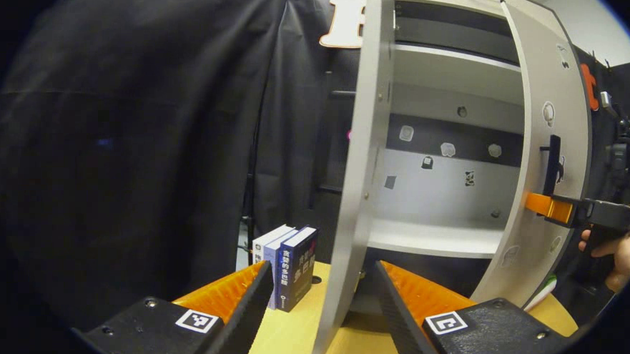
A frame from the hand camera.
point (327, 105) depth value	76 centimetres
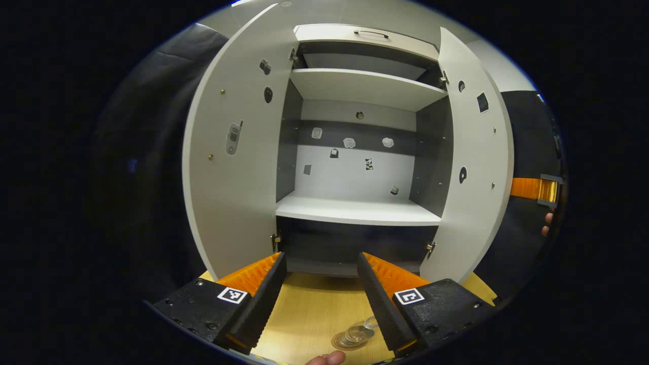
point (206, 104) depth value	12 centimetres
